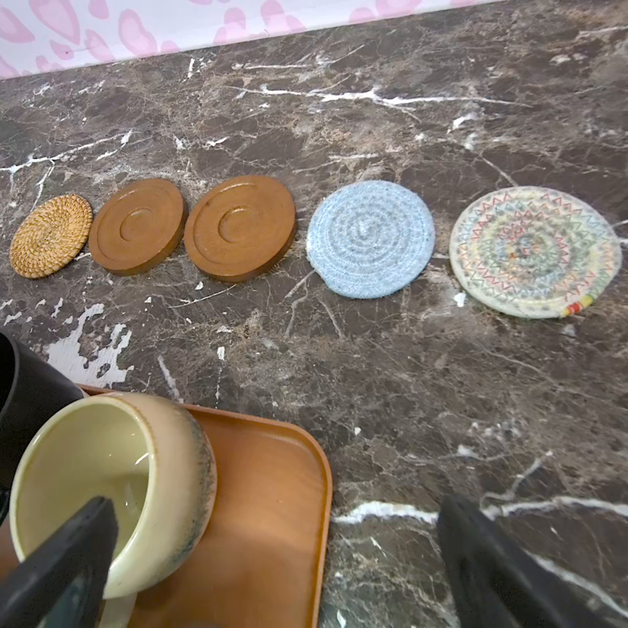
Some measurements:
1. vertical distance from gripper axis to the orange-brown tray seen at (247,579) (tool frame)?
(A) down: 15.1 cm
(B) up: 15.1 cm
(A)
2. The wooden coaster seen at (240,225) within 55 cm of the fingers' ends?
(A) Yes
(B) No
(A)
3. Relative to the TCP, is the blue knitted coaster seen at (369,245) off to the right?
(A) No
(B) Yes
(B)
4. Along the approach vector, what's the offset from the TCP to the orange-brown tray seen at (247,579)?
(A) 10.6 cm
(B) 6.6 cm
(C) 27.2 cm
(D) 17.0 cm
(B)
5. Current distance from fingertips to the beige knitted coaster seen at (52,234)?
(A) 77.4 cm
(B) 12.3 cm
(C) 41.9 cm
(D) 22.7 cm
(C)
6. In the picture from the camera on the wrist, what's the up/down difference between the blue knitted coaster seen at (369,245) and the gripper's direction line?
up: 0.3 cm
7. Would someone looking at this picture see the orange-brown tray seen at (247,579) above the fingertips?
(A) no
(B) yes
(A)
